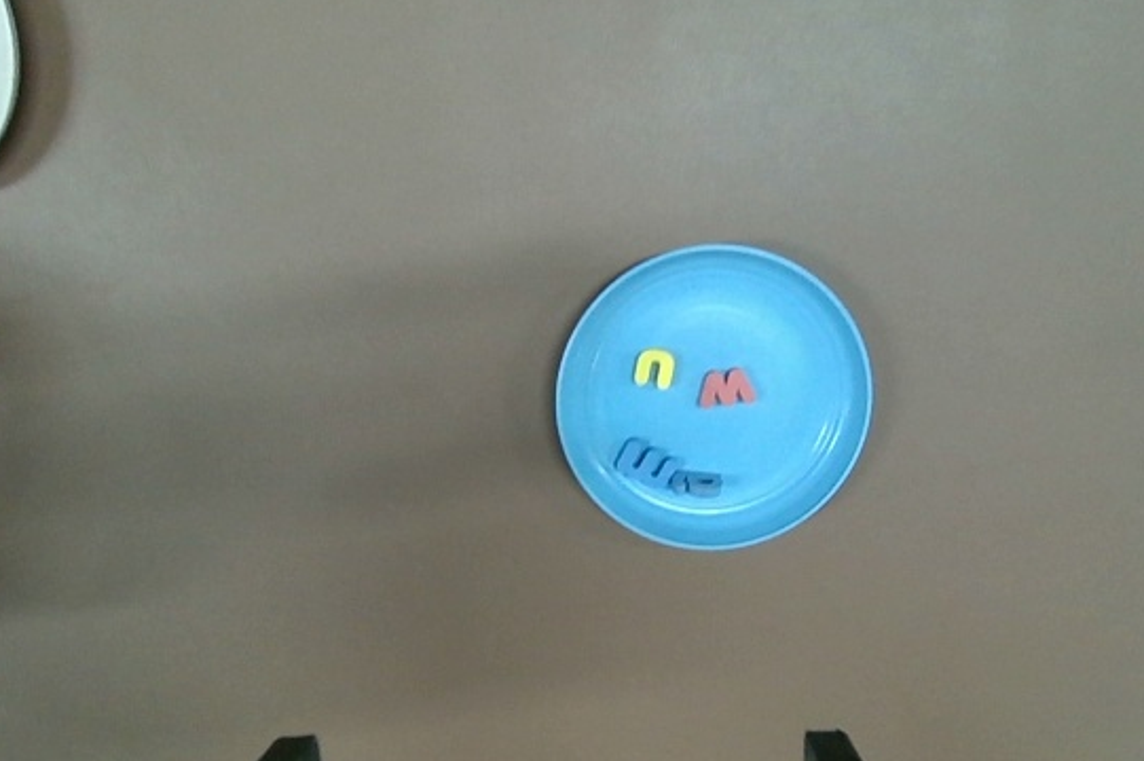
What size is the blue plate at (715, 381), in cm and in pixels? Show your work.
Actual size ~ 19.7 cm
Edge pixels: (557, 397), (872, 397)
Apparent size = 872 - 557 = 315 px
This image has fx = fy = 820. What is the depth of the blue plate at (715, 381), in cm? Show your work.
Distance from the camera = focal length * actual size / apparent size = 820 * 19.7 / 315 = 51.3 cm
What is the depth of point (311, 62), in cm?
47.7
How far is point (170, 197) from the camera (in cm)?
50.3
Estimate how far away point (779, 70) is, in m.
0.472
